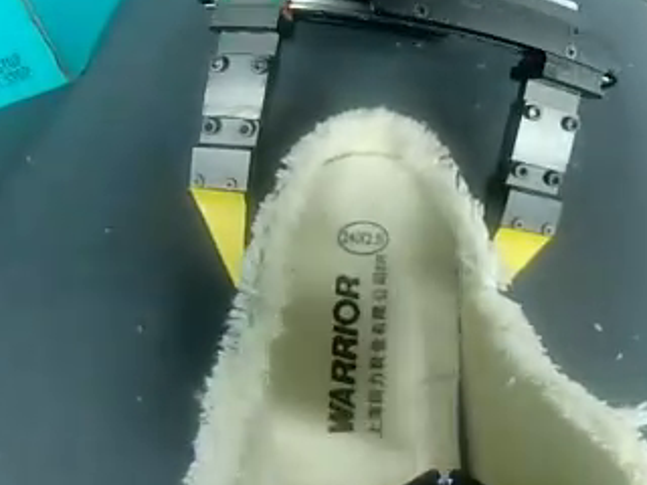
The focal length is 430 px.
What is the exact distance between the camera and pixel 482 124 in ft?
0.644

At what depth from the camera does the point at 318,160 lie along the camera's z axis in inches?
5.42

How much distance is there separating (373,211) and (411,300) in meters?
0.031

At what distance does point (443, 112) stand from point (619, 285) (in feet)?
0.410

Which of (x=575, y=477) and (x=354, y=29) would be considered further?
(x=354, y=29)

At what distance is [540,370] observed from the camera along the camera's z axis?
83mm

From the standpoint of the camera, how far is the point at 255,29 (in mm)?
126

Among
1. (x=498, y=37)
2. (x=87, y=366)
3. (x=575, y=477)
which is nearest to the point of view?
(x=575, y=477)

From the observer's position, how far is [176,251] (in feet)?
0.557

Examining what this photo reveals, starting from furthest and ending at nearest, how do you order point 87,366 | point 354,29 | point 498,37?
1. point 354,29
2. point 87,366
3. point 498,37

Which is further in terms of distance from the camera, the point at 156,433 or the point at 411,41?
the point at 411,41

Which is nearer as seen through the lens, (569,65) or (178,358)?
(569,65)

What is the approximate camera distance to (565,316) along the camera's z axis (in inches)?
6.68

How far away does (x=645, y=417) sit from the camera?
6.14 inches

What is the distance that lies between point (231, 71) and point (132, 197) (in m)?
0.077

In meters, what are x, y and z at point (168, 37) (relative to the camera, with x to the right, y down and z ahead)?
(-0.090, -0.112, 0.203)

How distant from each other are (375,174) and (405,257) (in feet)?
0.096

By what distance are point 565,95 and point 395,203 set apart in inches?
2.72

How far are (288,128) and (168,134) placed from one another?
5.6 cm

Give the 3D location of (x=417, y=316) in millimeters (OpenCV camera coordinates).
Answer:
(30, 23, 131)

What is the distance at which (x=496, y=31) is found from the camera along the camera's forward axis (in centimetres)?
11.1

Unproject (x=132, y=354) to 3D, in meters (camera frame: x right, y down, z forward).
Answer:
(-0.080, 0.040, 0.157)

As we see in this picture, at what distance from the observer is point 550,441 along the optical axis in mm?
76
